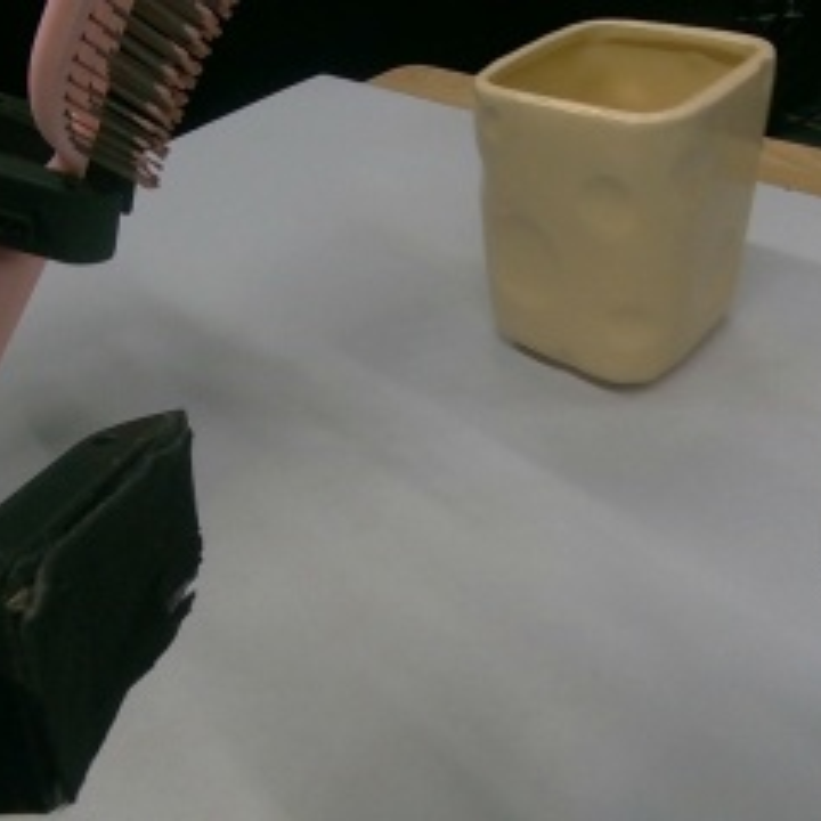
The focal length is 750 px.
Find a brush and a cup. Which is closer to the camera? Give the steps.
Brush: at (104, 104), depth ≈ 17.7 cm
Cup: at (614, 193), depth ≈ 23.3 cm
Compare the depths: 17.7 < 23.3
Answer: brush
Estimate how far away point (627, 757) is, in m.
0.191
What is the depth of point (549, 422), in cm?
28.4
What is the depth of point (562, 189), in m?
0.244
